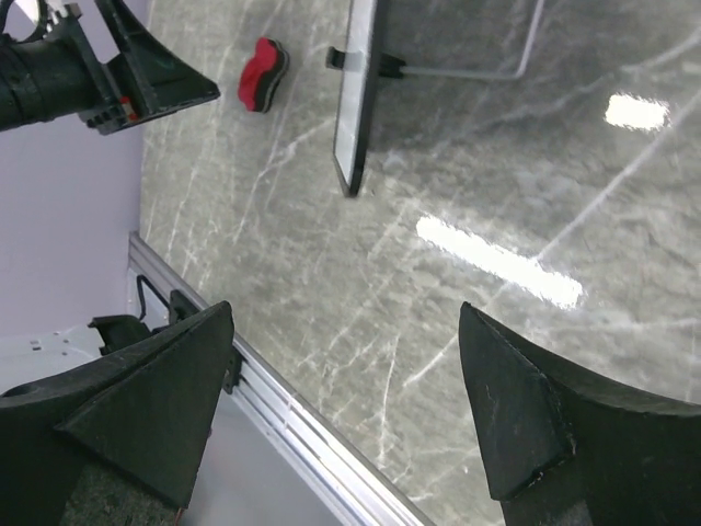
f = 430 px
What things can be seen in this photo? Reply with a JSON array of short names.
["robot gripper fingers", "second robot gripper", "small wavy-sided item", "thin upright board", "bent metal rod", "marbled grey tabletop", "metal rail"]

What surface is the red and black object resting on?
A grey marble-patterned tabletop

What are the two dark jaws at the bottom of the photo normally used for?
Gripping and picking things up

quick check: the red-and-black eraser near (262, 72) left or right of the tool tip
left

